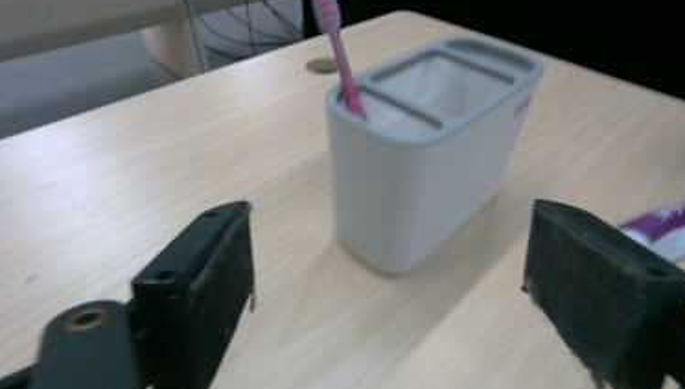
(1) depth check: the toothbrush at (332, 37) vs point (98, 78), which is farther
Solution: Point (98, 78).
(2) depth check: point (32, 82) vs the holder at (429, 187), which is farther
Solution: Point (32, 82).
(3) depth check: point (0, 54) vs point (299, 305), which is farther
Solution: Point (0, 54).
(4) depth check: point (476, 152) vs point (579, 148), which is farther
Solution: Point (579, 148).
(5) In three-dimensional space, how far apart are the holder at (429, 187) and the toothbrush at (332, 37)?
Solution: About 9.7cm.
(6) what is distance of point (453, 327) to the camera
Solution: About 24.4cm.
